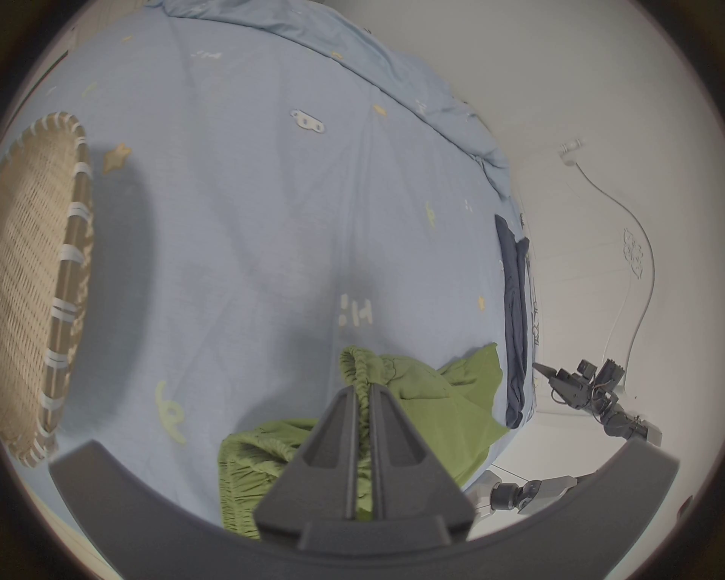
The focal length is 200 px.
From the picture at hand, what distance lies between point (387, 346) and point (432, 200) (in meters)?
0.276

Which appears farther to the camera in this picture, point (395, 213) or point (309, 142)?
point (395, 213)

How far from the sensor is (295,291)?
0.563 feet

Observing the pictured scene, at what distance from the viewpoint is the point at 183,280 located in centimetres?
11.9

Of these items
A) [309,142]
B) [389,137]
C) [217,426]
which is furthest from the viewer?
[389,137]

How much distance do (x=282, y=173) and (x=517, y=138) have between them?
1769 mm

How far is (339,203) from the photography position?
213 mm

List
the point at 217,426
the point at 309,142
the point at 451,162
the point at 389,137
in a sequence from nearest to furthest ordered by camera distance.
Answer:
the point at 217,426
the point at 309,142
the point at 389,137
the point at 451,162

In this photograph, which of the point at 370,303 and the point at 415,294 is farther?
the point at 415,294

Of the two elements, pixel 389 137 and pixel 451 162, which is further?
pixel 451 162

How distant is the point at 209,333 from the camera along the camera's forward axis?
0.127 meters

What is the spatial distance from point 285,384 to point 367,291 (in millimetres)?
126

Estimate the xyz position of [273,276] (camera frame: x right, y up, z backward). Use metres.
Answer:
(-0.078, 0.012, -0.162)

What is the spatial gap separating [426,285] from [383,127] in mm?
293

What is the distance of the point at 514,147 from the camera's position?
991mm

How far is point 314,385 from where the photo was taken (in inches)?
6.63

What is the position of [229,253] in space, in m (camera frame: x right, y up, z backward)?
(-0.112, 0.030, -0.142)

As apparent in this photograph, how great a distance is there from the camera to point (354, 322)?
202 mm

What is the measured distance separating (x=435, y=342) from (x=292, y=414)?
0.213m

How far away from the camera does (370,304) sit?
0.218m

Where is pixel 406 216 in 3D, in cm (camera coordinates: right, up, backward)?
(6.5, 11.0, -27.9)

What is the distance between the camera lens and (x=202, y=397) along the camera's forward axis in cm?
11.5

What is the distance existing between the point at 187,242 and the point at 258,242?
6.1 cm
